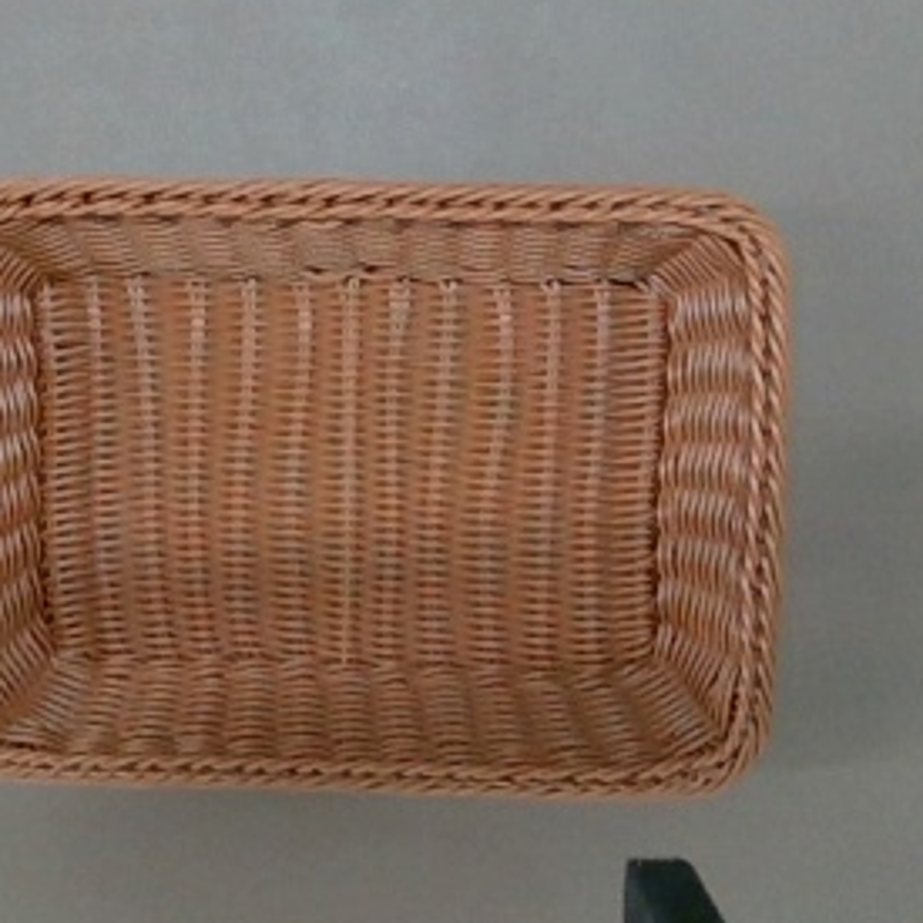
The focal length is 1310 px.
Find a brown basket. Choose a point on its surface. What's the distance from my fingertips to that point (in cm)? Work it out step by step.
Where the fingertips would meet: at (244, 889), depth: about 16.4 cm
Brown basket: at (364, 484), depth: about 57.6 cm
Ahead = object depth - fingertip depth = 57.6 - 16.4 = 41.2 cm
Right of the fingertips: about 2.7 cm
Down from the fingertips: about -2.4 cm
Straight-line distance = sqrt(ahead^2 + right^2 + down^2) = sqrt(41.2^2 + 2.7^2 + (-2.4)^2) = 41.4 cm
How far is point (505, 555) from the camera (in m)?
0.577
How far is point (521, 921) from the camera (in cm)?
59.6
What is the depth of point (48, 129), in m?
0.564
